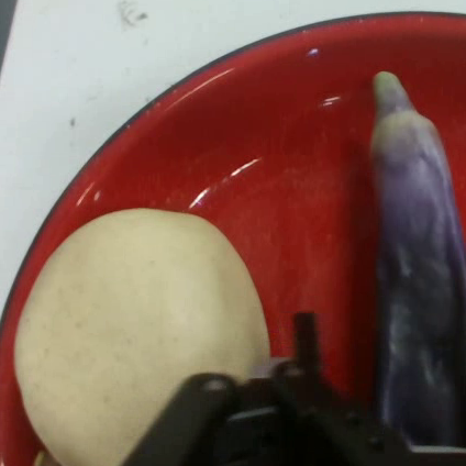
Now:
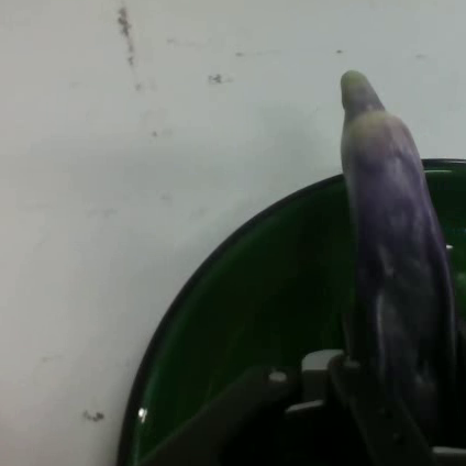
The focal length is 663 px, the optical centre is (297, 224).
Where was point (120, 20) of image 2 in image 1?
out of view
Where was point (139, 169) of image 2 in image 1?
out of view
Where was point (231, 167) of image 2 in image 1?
out of view
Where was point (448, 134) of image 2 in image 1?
out of view
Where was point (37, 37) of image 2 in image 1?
out of view
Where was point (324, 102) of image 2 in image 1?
out of view
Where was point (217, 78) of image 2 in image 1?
out of view
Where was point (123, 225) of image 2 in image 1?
out of view
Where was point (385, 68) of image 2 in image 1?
out of view
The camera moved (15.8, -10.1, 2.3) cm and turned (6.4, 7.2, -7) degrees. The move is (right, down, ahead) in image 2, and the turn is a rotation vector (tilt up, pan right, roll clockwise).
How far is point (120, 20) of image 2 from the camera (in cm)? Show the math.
In image 1: out of view, so can't triangulate
Depth ≈ 33.1 cm
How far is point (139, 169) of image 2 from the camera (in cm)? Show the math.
In image 1: out of view, so can't triangulate
Depth ≈ 29.1 cm
